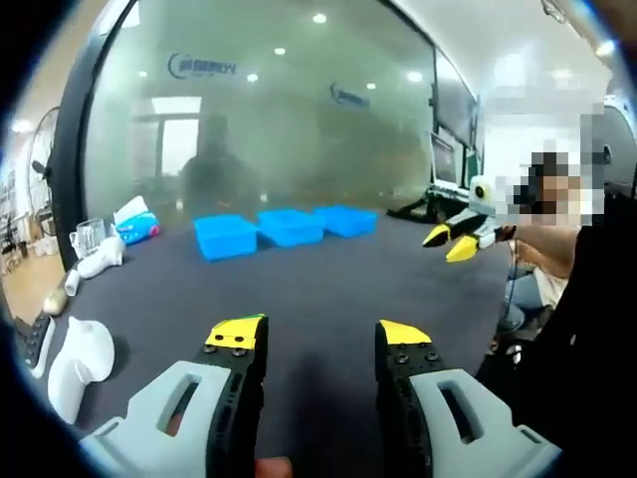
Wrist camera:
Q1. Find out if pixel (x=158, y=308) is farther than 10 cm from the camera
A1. Yes

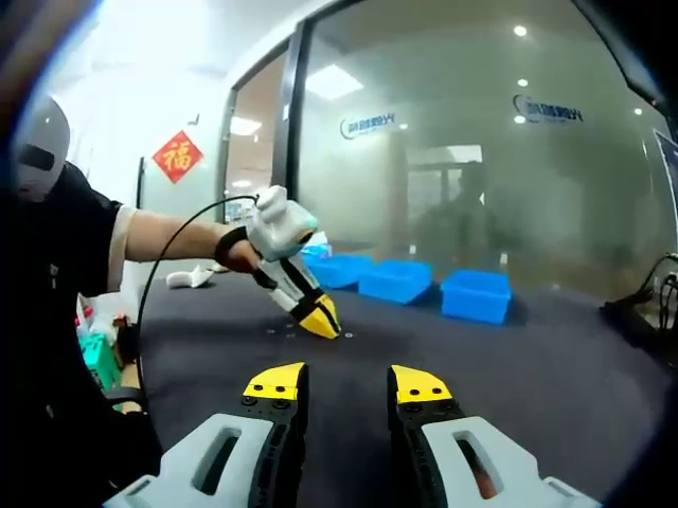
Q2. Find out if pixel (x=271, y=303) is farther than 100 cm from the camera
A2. No

